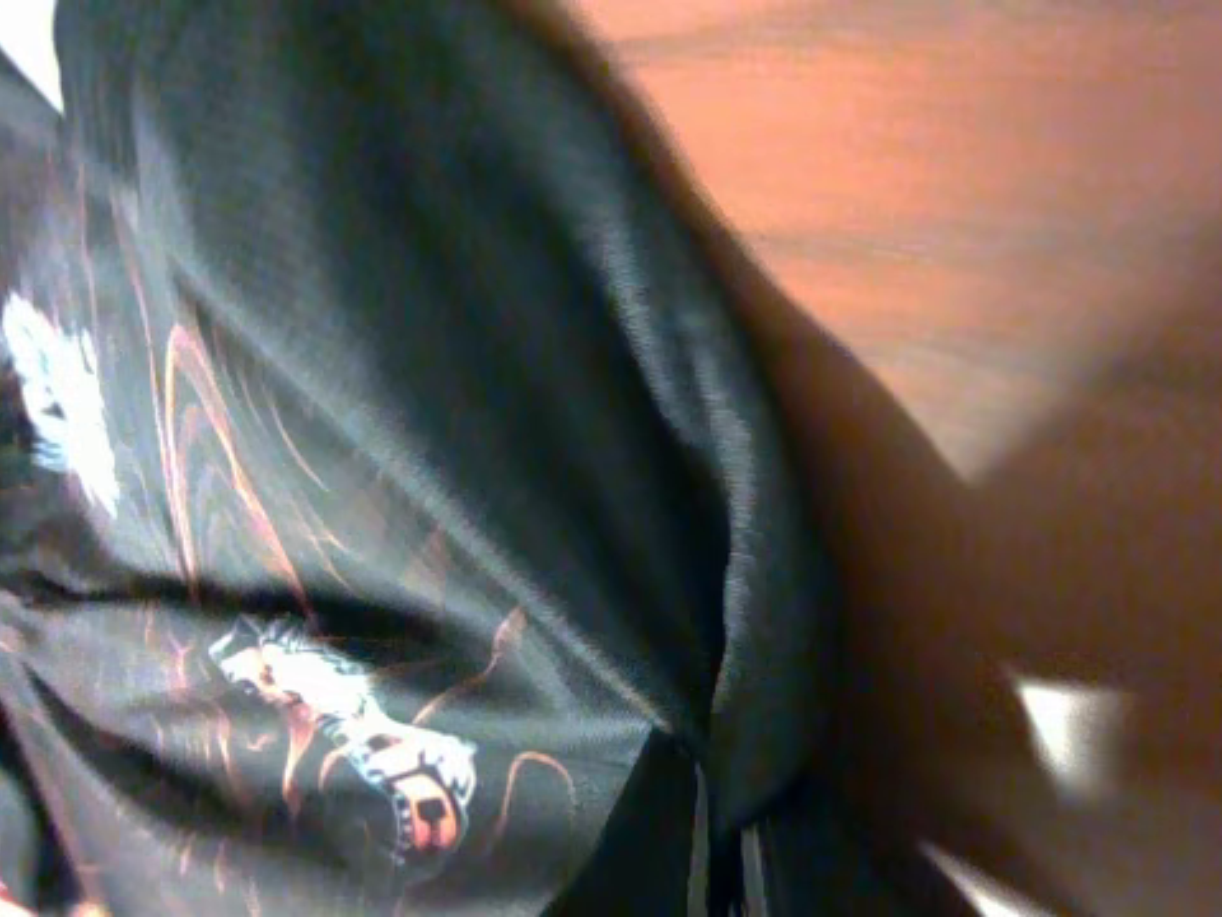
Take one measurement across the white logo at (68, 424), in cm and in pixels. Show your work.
True span ≈ 5.7 cm
Edges: (39, 313), (88, 498)
Span in the image = √((88 - 39)² + (498 - 313)²) = 191 px
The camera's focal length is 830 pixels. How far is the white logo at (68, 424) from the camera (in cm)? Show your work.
Depth = focal length × true span / span in the image = 830 × 5.7 / 191 = 24.8 cm
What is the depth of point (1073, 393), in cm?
6.6
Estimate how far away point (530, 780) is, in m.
0.130
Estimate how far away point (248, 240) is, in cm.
14.2
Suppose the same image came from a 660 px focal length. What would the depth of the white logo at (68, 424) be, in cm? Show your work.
Depth = focal length × true span / span in the image = 660 × 5.7 / 191 = 19.7 cm
